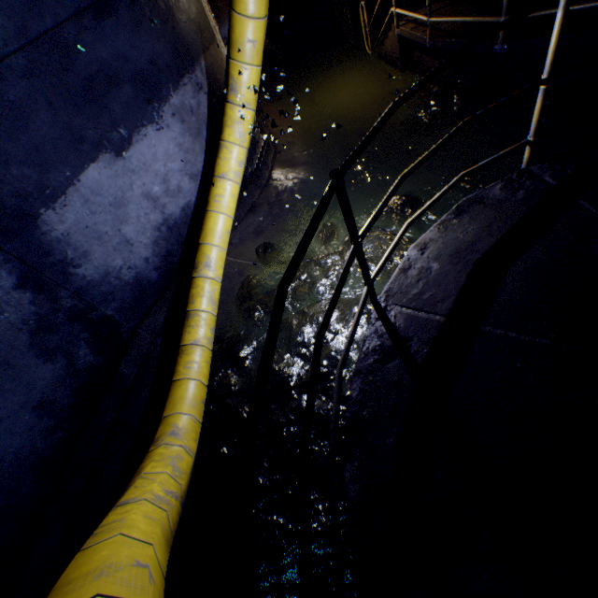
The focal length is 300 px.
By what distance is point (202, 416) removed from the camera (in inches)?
121

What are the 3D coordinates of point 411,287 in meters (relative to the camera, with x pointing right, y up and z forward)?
(0.93, 0.10, 2.47)

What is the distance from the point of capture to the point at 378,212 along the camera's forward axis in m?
2.04

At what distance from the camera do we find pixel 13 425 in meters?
2.77

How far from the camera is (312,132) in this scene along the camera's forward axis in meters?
6.39

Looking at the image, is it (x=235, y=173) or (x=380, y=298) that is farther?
(x=235, y=173)

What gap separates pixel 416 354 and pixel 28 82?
401 cm

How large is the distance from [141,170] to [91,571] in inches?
150

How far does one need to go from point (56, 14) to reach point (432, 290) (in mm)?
4051

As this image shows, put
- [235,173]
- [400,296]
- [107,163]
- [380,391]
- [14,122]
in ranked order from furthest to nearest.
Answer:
[235,173], [107,163], [14,122], [400,296], [380,391]

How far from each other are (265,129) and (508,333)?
6.39 metres

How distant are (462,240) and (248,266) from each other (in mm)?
2973

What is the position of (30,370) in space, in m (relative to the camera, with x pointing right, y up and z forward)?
(-2.61, -0.69, 2.90)

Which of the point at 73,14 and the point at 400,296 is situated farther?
the point at 73,14

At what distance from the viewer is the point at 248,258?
4.63 metres

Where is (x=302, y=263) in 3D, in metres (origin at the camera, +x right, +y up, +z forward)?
(0.05, 0.49, 4.16)

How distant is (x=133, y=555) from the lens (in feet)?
3.80

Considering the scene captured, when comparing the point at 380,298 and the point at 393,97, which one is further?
the point at 393,97

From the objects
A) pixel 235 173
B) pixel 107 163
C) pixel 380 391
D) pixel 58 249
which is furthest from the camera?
pixel 235 173

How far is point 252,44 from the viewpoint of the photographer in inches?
135

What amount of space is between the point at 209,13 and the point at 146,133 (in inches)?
145

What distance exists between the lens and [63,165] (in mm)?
2998

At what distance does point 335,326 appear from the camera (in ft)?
11.0
